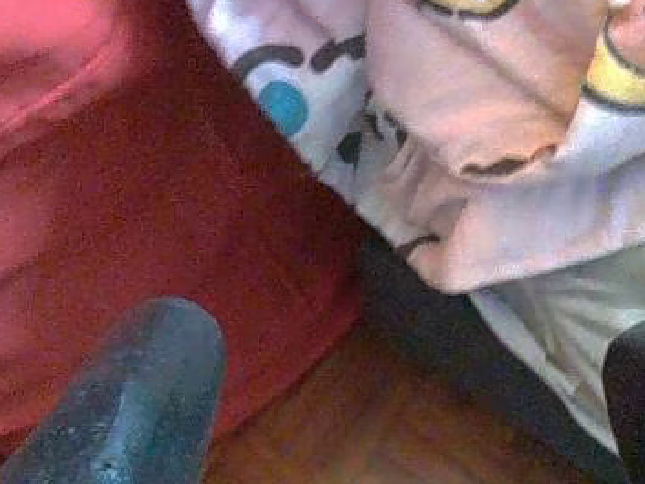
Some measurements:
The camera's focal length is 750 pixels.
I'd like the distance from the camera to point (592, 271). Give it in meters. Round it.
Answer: It's 0.37 meters away.
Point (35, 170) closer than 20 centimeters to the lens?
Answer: no
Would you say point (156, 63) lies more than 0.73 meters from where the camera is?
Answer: no
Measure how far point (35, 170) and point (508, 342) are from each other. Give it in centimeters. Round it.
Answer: It comes to 30 centimeters.
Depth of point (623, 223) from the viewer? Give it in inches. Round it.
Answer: The depth is 13 inches.
